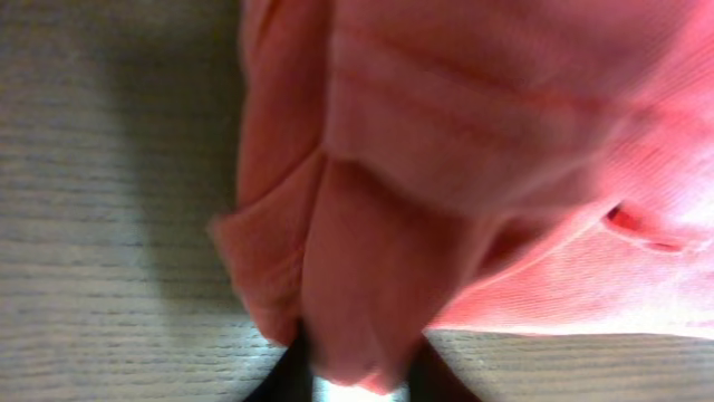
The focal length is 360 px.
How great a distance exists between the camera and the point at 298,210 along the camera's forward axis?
80mm

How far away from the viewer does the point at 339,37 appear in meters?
0.069

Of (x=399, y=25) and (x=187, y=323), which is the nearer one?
(x=399, y=25)

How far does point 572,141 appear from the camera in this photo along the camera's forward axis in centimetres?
8.3

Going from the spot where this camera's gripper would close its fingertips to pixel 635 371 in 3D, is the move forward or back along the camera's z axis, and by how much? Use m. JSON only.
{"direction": "forward", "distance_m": 0.034}

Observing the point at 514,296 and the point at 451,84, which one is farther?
the point at 514,296

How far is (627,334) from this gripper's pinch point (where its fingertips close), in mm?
93

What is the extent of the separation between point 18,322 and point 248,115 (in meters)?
0.075

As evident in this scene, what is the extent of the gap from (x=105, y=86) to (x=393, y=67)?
0.189ft

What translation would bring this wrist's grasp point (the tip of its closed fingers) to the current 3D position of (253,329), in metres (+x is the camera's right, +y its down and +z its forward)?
(-0.028, 0.001, 0.002)

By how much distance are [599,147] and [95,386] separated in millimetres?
142

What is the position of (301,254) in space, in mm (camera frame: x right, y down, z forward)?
(-13, 12, 83)

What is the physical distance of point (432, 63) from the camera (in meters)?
0.072

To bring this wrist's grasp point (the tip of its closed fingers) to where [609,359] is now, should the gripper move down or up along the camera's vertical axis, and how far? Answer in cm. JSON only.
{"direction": "down", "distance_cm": 2.1}

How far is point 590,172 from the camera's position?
0.087m

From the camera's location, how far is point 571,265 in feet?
0.324

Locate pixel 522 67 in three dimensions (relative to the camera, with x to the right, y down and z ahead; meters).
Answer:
(0.034, -0.028, 0.074)

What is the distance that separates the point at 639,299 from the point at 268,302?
0.358 feet

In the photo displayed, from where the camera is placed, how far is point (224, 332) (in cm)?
9.6

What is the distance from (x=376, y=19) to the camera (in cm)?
6.8

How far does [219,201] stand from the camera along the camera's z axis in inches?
3.29

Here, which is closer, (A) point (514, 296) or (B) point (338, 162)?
(B) point (338, 162)

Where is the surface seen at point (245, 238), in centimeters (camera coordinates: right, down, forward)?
(-2.6, 0.8, 8.2)

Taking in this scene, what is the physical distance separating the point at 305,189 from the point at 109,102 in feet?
0.141
